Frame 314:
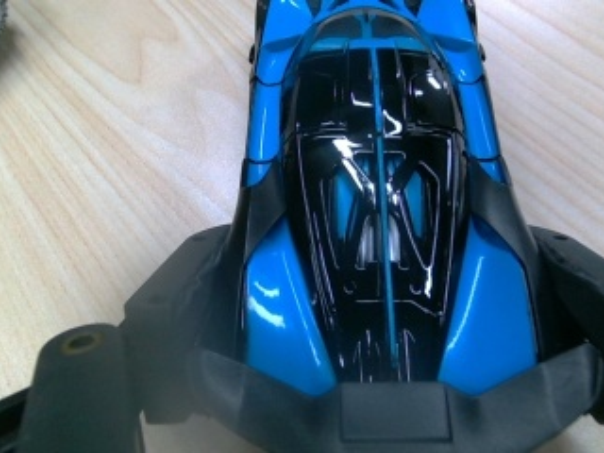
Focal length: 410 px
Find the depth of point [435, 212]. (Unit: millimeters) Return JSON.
{"result_mm": 74}
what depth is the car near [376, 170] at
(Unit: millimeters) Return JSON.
{"result_mm": 76}
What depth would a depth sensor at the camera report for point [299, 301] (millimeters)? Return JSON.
{"result_mm": 71}
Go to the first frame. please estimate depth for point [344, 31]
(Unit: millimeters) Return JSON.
{"result_mm": 91}
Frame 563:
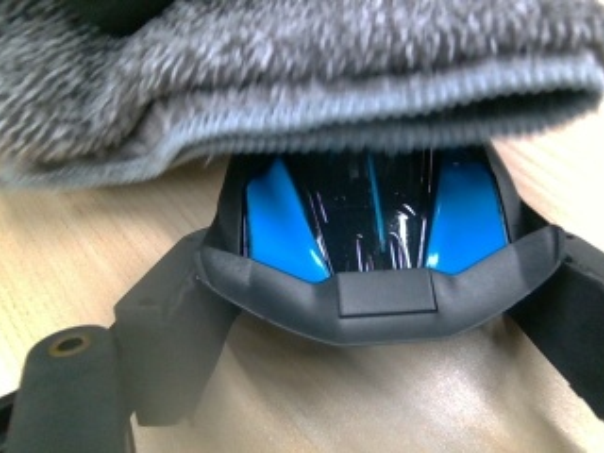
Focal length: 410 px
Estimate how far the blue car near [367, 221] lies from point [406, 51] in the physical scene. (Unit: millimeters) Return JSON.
{"result_mm": 30}
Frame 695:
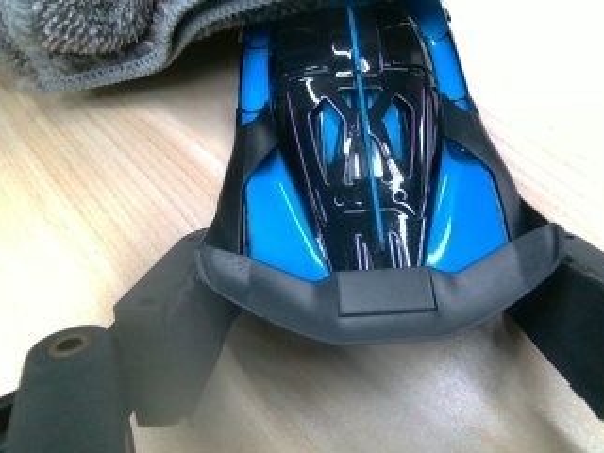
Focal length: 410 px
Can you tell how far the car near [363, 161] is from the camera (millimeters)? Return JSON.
{"result_mm": 89}
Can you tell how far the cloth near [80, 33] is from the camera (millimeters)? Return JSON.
{"result_mm": 123}
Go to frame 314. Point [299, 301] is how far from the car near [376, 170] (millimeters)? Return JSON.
{"result_mm": 28}
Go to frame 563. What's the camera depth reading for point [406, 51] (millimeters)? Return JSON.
{"result_mm": 69}
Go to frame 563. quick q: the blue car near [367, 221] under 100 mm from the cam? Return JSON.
{"result": true}
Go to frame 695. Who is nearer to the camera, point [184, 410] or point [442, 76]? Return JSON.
{"result": "point [184, 410]"}
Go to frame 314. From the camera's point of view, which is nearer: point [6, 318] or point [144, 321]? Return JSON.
{"result": "point [144, 321]"}
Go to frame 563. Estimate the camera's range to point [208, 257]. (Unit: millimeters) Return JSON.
{"result_mm": 69}
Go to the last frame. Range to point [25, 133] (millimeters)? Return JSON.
{"result_mm": 144}
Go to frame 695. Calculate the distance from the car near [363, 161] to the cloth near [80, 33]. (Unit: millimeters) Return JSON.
{"result_mm": 94}
